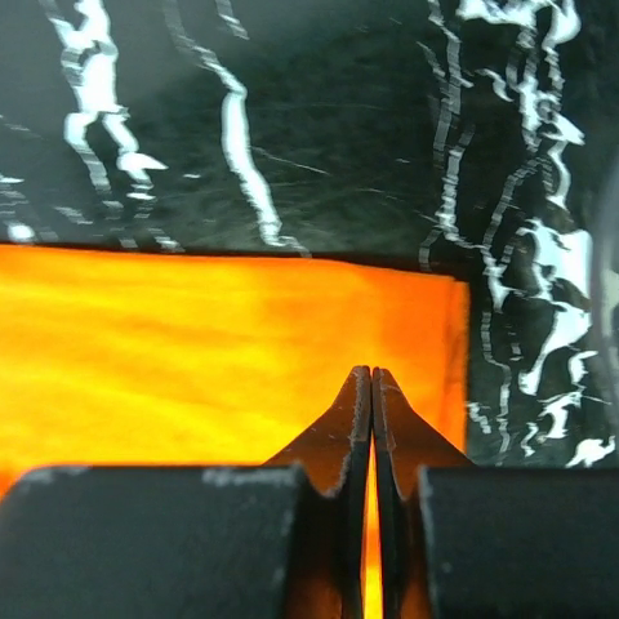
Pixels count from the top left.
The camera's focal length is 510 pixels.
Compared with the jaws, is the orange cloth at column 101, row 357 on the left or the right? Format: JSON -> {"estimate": "left"}
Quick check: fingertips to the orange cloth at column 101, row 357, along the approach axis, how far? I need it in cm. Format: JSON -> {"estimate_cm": 3.0}
